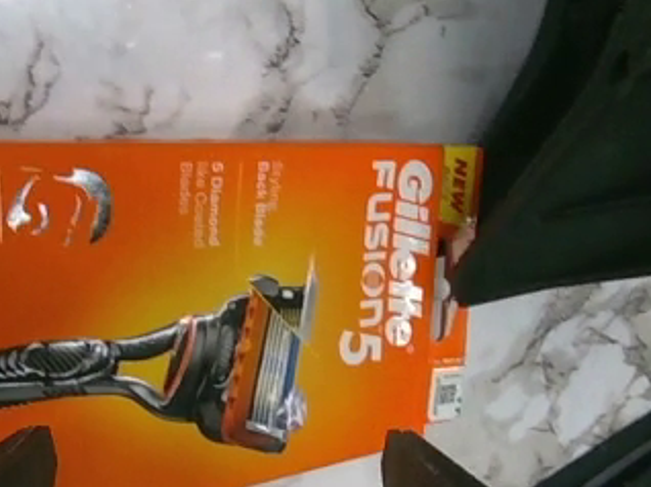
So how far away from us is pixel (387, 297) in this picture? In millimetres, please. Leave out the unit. 258
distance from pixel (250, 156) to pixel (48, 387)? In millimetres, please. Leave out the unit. 80
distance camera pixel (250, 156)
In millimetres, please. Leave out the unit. 217
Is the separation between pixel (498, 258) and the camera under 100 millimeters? no
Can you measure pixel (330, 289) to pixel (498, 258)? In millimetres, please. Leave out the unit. 53
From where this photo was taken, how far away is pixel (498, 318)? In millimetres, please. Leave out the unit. 328
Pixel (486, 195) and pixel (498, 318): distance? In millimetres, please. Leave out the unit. 64
